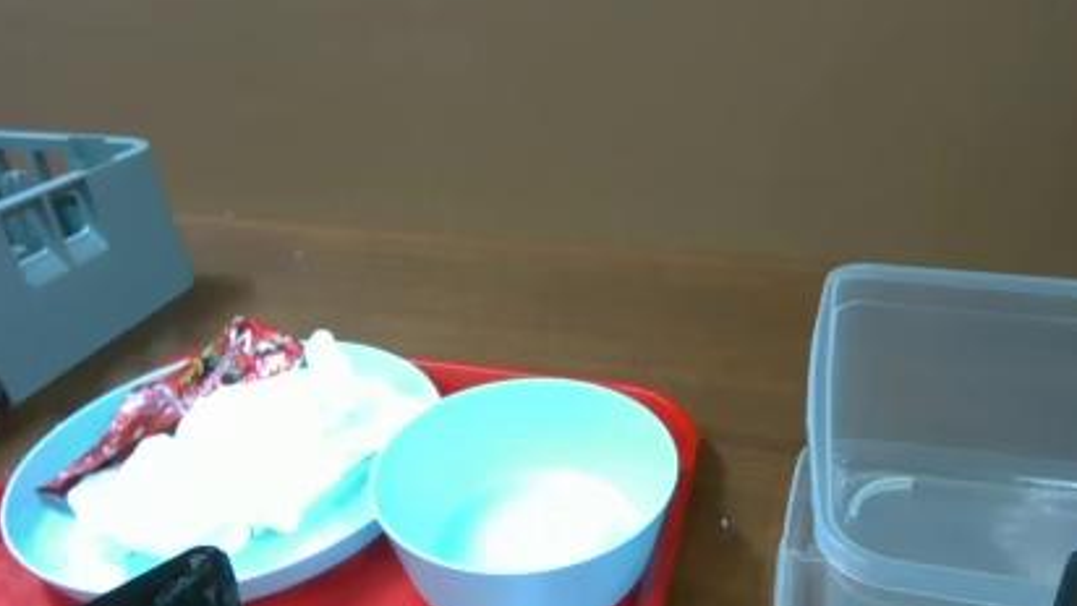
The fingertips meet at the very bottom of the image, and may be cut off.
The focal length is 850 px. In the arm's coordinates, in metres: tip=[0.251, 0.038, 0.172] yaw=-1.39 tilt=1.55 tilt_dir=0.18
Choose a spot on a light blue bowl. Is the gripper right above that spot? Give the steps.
Light blue bowl: pixel (524, 487)
Spot straight below the gripper: below the picture
Gap right in the picture ≈ -0.056 m
Gap up in the picture ≈ 0.235 m
Picture right, in the arm's axes = (cos(yaw), sin(yaw)) = (cos(-1.39), sin(-1.39)) = (0.180, -0.984)
Picture up, in the arm's axes = (-sin(yaw), cos(yaw)) = (0.984, 0.180)
Move = gap right × picture right + gap up × picture up = -0.056 × (0.180, -0.984) + 0.235 × (0.984, 0.180) = (0.221, 0.097) m
New position = tip + move = (0.251, 0.038) + (0.221, 0.097) = (0.472, 0.135) m
Distance to move = √(0.221² + 0.097²) = 0.241 m
Lined up (within 0.02 m)? 0.241 ≥ 0.02, so no
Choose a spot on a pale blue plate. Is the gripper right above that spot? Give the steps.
Pale blue plate: pixel (64, 555)
Spot straight below the gripper: below the picture
Gap right in the picture ≈ -0.238 m
Gap up in the picture ≈ 0.189 m
Picture right, in the arm's axes = (cos(yaw), sin(yaw)) = (cos(-1.39), sin(-1.39)) = (0.180, -0.984)
Picture up, in the arm's axes = (-sin(yaw), cos(yaw)) = (0.984, 0.180)
Move = gap right × picture right + gap up × picture up = -0.238 × (0.180, -0.984) + 0.189 × (0.984, 0.180) = (0.143, 0.268) m
New position = tip + move = (0.251, 0.038) + (0.143, 0.268) = (0.394, 0.306) m
Distance to move = √(0.143² + 0.268²) = 0.304 m
Lined up (within 0.02 m)? 0.304 ≥ 0.02, so no
